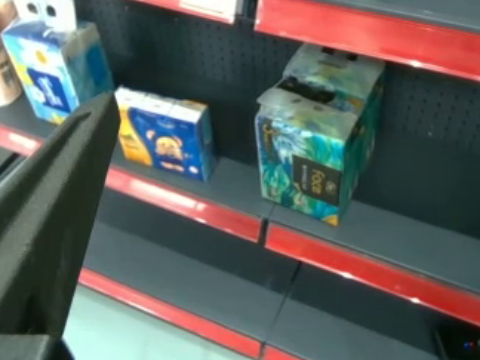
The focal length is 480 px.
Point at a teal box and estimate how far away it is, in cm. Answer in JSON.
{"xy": [58, 60], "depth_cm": 73.6}
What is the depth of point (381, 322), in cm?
94.1
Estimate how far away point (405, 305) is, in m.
0.97
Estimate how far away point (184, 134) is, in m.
0.71
